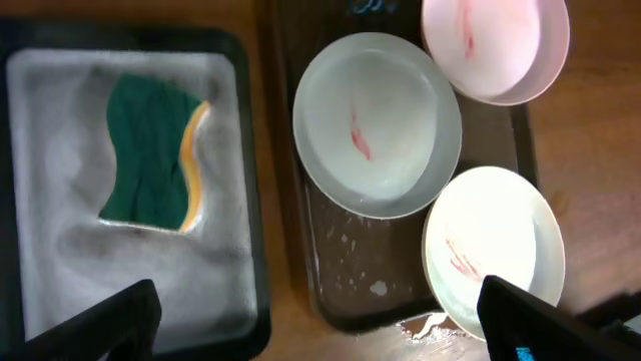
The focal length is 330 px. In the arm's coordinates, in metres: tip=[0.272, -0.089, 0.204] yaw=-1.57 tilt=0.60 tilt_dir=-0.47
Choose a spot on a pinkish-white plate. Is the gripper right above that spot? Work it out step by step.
Pinkish-white plate: pixel (497, 45)
Going straight down, the gripper lands at: (253, 232)
Offset right in the image ≈ 0.291 m
Offset up in the image ≈ 0.224 m
Image right, in the arm's axes = (cos(yaw), sin(yaw)) = (cos(-1.57), sin(-1.57)) = (0.001, -1.000)
Image up, in the arm's axes = (-sin(yaw), cos(yaw)) = (1.000, 0.001)
Move = offset right × image right + offset up × image up = 0.291 × (0.001, -1.000) + 0.224 × (1.000, 0.001) = (0.224, -0.291) m
Goal = tip + move = (0.272, -0.089) + (0.224, -0.291) = (0.496, -0.380) m
Distance to move = √(0.224² + (-0.291)²) = 0.367 m
Lined up (within 0.02 m)? 0.367 ≥ 0.02, so no
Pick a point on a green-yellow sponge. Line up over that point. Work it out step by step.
Green-yellow sponge: pixel (155, 150)
Going straight down, the gripper lands at: (253, 232)
Offset right in the image ≈ -0.080 m
Offset up in the image ≈ 0.067 m
Image right, in the arm's axes = (cos(yaw), sin(yaw)) = (cos(-1.57), sin(-1.57)) = (0.001, -1.000)
Image up, in the arm's axes = (-sin(yaw), cos(yaw)) = (1.000, 0.001)
Move = offset right × image right + offset up × image up = -0.080 × (0.001, -1.000) + 0.067 × (1.000, 0.001) = (0.067, 0.080) m
Goal = tip + move = (0.272, -0.089) + (0.067, 0.080) = (0.339, -0.009) m
Distance to move = √(0.067² + 0.080²) = 0.104 m
Lined up before the move (within 0.02 m)? 0.104 ≥ 0.02, so no
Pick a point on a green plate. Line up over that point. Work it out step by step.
Green plate: pixel (376, 126)
Going straight down, the gripper lands at: (253, 232)
Offset right in the image ≈ 0.125 m
Offset up in the image ≈ 0.108 m
Image right, in the arm's axes = (cos(yaw), sin(yaw)) = (cos(-1.57), sin(-1.57)) = (0.001, -1.000)
Image up, in the arm's axes = (-sin(yaw), cos(yaw)) = (1.000, 0.001)
Move = offset right × image right + offset up × image up = 0.125 × (0.001, -1.000) + 0.108 × (1.000, 0.001) = (0.108, -0.125) m
Goal = tip + move = (0.272, -0.089) + (0.108, -0.125) = (0.380, -0.214) m
Distance to move = √(0.108² + (-0.125)²) = 0.165 m
Lined up before the move (within 0.02 m)? 0.165 ≥ 0.02, so no
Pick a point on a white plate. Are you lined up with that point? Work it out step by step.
White plate: pixel (490, 250)
Going straight down, the gripper lands at: (253, 232)
Offset right in the image ≈ 0.270 m
Offset up in the image ≈ -0.025 m
Image right, in the arm's axes = (cos(yaw), sin(yaw)) = (cos(-1.57), sin(-1.57)) = (0.001, -1.000)
Image up, in the arm's axes = (-sin(yaw), cos(yaw)) = (1.000, 0.001)
Move = offset right × image right + offset up × image up = 0.270 × (0.001, -1.000) + (-0.025) × (1.000, 0.001) = (-0.025, -0.270) m
Goal = tip + move = (0.272, -0.089) + (-0.025, -0.270) = (0.247, -0.359) m
Distance to move = √((-0.025)² + (-0.270)²) = 0.271 m
Lined up (within 0.02 m)? 0.271 ≥ 0.02, so no
